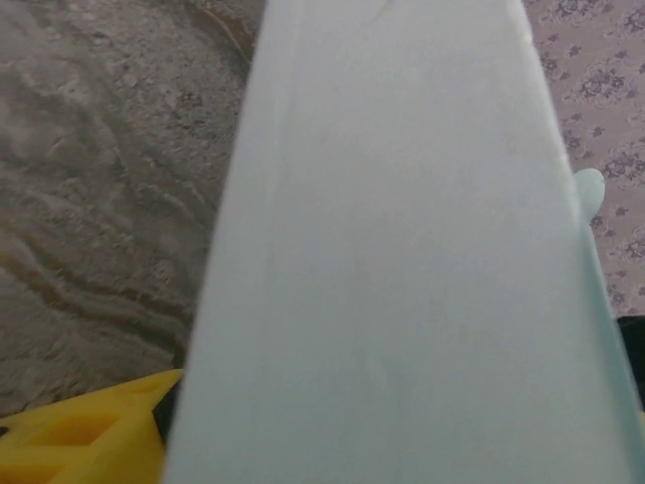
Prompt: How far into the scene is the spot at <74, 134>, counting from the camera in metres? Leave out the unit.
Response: 0.102

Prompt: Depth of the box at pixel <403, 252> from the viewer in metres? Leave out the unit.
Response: 0.064

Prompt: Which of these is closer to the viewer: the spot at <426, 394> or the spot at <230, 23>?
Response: spot at <426, 394>

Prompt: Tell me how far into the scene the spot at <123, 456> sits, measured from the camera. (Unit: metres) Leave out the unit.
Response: 0.060

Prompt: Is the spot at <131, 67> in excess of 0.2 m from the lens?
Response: No

